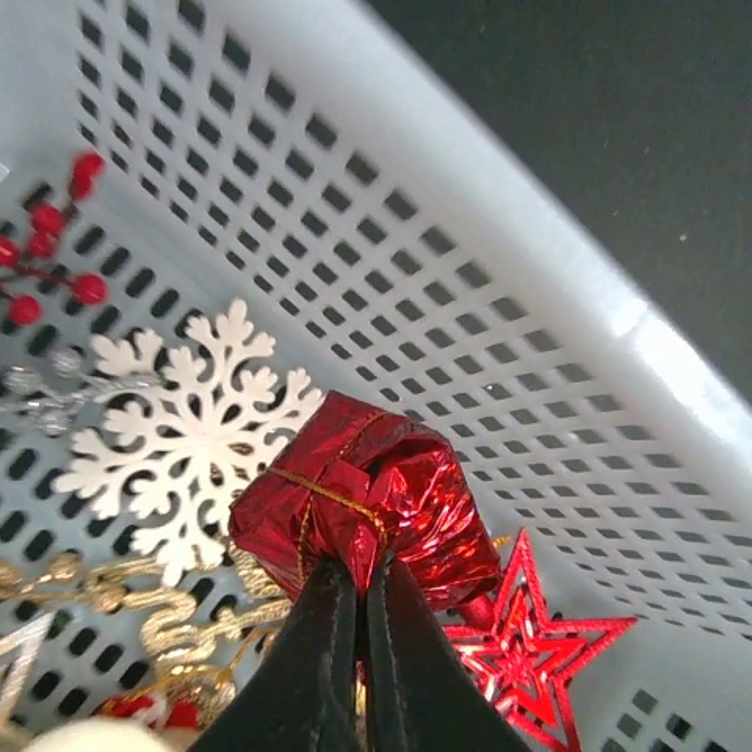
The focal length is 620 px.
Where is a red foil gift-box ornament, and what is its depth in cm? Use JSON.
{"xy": [375, 494], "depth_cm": 9.2}
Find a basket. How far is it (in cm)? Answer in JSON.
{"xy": [564, 314], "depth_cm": 12.0}
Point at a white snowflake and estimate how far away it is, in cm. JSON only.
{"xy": [180, 439], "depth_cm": 18.8}
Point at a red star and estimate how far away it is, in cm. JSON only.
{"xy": [533, 650], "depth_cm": 21.0}
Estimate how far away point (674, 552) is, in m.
0.170
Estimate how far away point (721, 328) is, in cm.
25.7
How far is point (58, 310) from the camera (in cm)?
18.1
